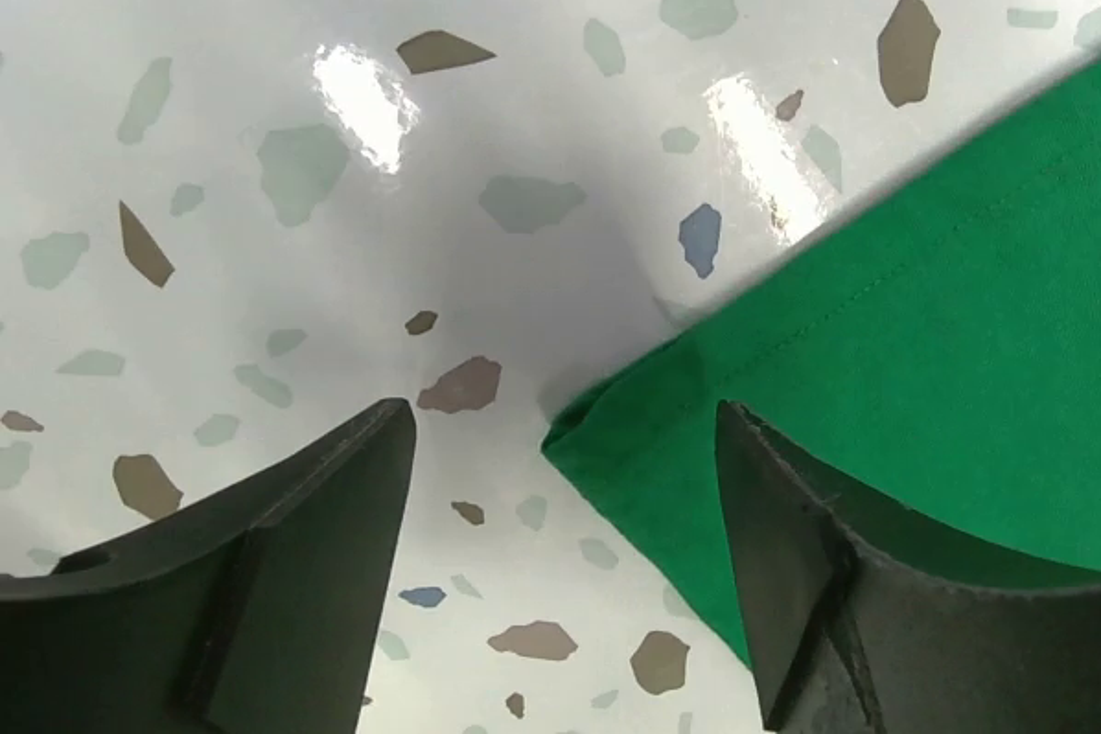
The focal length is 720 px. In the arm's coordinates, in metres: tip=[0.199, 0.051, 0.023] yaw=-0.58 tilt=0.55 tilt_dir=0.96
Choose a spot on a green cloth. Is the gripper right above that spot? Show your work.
Green cloth: pixel (967, 348)
Where the gripper would land: (562, 385)
Offset right in the image ≈ 0.092 m
Offset up in the image ≈ 0.009 m
Image right, in the arm's axes = (cos(yaw), sin(yaw)) = (cos(-0.58), sin(-0.58)) = (0.836, -0.548)
Image up, in the arm's axes = (-sin(yaw), cos(yaw)) = (0.548, 0.836)
Move = offset right × image right + offset up × image up = 0.092 × (0.836, -0.548) + 0.009 × (0.548, 0.836) = (0.082, -0.043) m
New position = tip + move = (0.199, 0.051) + (0.082, -0.043) = (0.281, 0.008) m
Distance to move = √(0.082² + (-0.043)²) = 0.093 m
Lined up (within 0.02 m)? 0.093 ≥ 0.02, so no
